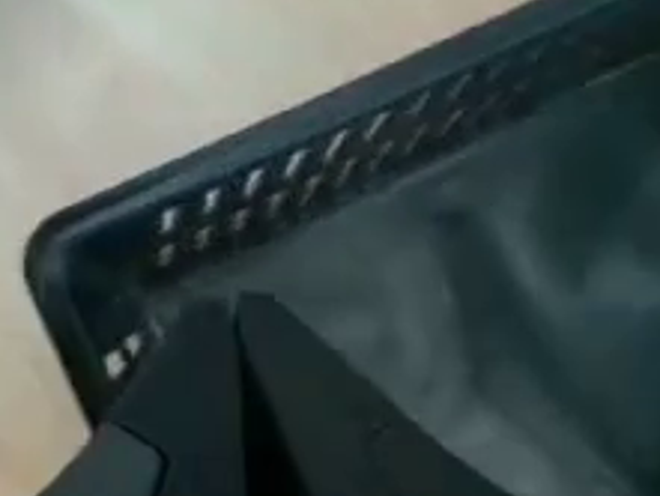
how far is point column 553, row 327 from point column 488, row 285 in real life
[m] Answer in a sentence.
Point column 488, row 285 and point column 553, row 327 sit about 0.016 metres from each other.
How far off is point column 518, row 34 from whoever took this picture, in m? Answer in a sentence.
Point column 518, row 34 has a depth from the camera of 0.141 metres.
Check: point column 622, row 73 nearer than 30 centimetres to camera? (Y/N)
Y
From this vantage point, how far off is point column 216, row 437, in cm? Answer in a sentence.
The camera sees point column 216, row 437 at a depth of 7.3 centimetres.
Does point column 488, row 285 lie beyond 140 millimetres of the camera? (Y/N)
Y
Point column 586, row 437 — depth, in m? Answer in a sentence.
Point column 586, row 437 lies at roughly 0.211 metres from the camera.
